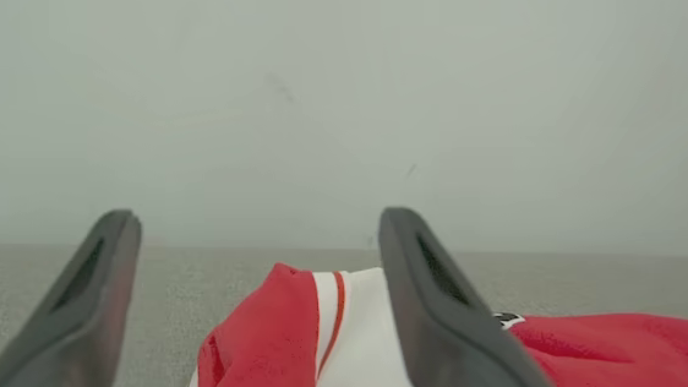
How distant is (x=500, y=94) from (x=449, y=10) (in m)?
0.113

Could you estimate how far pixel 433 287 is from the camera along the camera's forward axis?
0.290 ft

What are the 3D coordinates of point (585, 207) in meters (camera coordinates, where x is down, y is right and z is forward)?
(0.016, 0.289, 0.774)

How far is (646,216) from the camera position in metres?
0.807

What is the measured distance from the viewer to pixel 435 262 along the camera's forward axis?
95mm

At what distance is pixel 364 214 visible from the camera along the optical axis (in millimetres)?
686

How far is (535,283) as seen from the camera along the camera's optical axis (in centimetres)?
47.1

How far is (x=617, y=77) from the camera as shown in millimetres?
712

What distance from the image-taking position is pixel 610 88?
0.716m

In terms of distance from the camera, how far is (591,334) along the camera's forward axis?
1.104ft

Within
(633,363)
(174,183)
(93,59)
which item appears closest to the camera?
(633,363)

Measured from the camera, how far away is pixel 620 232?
0.806m

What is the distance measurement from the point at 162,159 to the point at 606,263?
41.6 cm

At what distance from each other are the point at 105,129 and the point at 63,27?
0.342ft

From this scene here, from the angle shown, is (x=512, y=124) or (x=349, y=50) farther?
(x=512, y=124)

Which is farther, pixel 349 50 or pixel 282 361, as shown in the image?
pixel 349 50

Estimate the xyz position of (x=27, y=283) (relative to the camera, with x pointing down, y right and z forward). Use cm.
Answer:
(5.7, -19.6, 34.7)

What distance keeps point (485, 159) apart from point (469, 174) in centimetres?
2.4

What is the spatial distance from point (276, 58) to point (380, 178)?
0.180 meters

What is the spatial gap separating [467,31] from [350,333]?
459 millimetres

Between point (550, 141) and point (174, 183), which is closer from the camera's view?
point (174, 183)

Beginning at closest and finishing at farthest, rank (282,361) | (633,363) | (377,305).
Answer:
(282,361) < (377,305) < (633,363)

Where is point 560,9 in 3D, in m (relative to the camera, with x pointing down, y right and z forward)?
(-0.193, 0.223, 0.657)
